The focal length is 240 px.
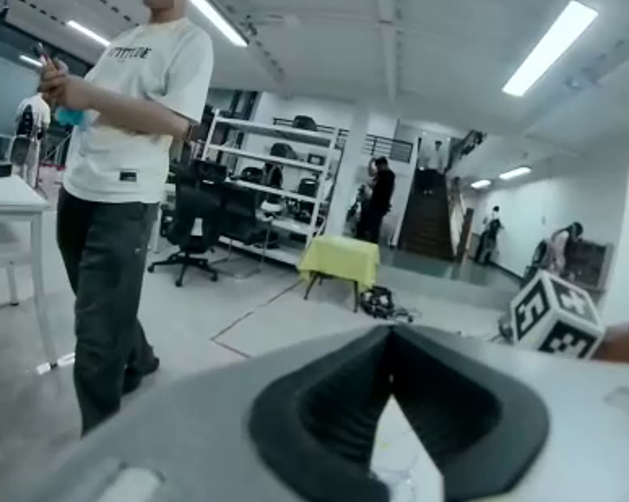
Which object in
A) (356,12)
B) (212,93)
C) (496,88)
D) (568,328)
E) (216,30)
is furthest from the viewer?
(212,93)

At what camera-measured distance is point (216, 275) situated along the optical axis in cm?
251.9

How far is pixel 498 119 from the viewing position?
2.590m

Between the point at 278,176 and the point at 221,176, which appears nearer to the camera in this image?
the point at 221,176

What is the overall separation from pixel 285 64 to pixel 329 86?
0.760 m

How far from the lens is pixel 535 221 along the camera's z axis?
3429 millimetres

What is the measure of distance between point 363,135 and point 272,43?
180.8 centimetres

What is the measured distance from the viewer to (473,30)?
1.326 m

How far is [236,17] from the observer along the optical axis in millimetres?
2177

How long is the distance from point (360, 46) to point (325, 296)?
115.12 inches

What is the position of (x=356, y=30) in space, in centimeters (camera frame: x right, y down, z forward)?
(31.6, -231.8, 193.5)

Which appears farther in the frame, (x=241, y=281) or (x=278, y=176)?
(x=278, y=176)

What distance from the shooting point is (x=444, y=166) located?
3936mm

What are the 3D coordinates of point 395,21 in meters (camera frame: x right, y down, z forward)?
(0.599, -1.995, 1.487)

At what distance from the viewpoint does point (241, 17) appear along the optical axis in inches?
85.32

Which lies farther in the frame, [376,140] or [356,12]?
[376,140]

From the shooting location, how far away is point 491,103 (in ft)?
7.736

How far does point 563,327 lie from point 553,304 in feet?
0.071

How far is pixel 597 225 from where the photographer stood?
1947mm

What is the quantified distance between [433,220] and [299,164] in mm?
2637

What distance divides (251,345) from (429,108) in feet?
11.888

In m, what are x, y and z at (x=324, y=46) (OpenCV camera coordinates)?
(-0.015, -2.484, 2.405)

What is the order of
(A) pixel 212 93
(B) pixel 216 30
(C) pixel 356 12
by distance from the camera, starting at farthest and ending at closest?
1. (A) pixel 212 93
2. (B) pixel 216 30
3. (C) pixel 356 12
